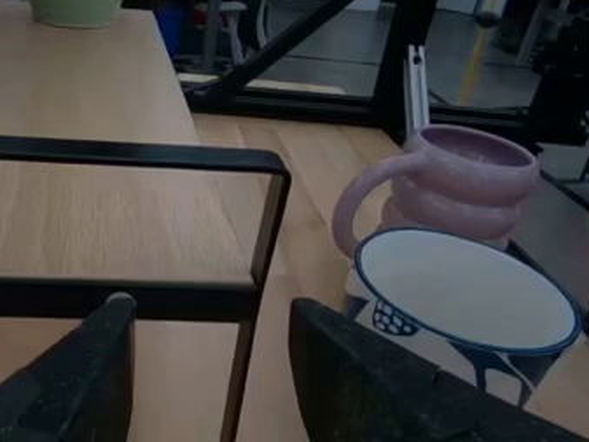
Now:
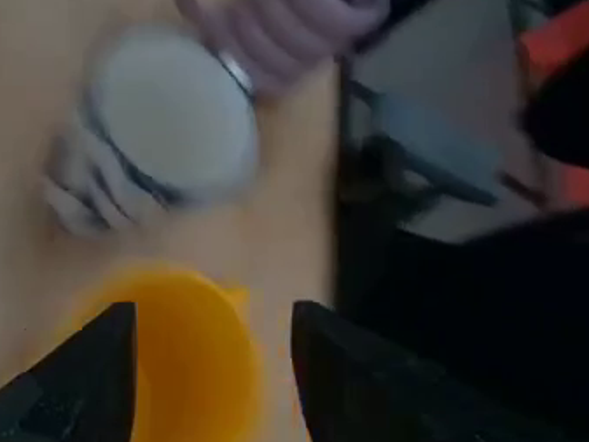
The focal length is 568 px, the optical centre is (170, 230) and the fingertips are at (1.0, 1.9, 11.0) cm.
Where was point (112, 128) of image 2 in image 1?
[419, 313]
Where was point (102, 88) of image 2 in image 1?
[369, 287]
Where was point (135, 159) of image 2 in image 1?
[472, 339]
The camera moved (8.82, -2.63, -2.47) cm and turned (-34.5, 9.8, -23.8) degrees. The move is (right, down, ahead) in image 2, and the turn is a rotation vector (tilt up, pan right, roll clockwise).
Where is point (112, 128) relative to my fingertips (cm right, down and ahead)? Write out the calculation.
Same point in image 1: (419, 313)
Lens distortion: small
Without the rotation = (419, 313) rotated by (34.5, -9.8, 23.8) degrees = (338, 45)
Parallax in x = 338 - 112 = 226 px
Pixels from centre = 338 - 170 = 168 px
Depth = (focal length * move right - pixels from centre * move ahead) / parallax = (568 * 8.82 - 168 * (-2.47)) / 226 = (5009.76 - (-414.96)) / 226 = 5424.72 / 226 = 24.0 cm
Right of the camera = (x - centre x) * depth / focal length = (112 - 170) * 24.0 / 568 = -2.5 cm
Down from the camera = (y - centre y) * depth / focal length = (128 - 230) * 24.0 / 568 = -4.3 cm
From the fingertips = (right, down, depth) - fingertips = (-2.5, -4.3, 24.0) - (1.0, 1.9, 11.0) = (-3.5, -6.2, 13.0) cm
Between the fingers? no
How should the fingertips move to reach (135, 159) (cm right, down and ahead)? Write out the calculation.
Same point in image 1: (472, 339)
Lens distortion: small
Without the rotation = (472, 339) rotated by (34.5, -9.8, 23.8) degrees = (365, 88)
Parallax in x = 365 - 135 = 230 px
Pixels from centre = 365 - 170 = 195 px
Depth = (focal length * move right - pixels from centre * move ahead) / parallax = (568 * 8.82 - 195 * (-2.47)) / 230 = (5009.76 - (-481.65)) / 230 = 5491.41 / 230 = 23.9 cm
Right of the camera = (x - centre x) * depth / focal length = (135 - 170) * 23.9 / 568 = -1.5 cm
Down from the camera = (y - centre y) * depth / focal length = (159 - 230) * 23.9 / 568 = -3.0 cm
From the fingertips = (right, down, depth) - fingertips = (-1.5, -3.0, 23.9) - (1.0, 1.9, 11.0) = (-2.5, -4.9, 12.9) cm
Between the fingers? no
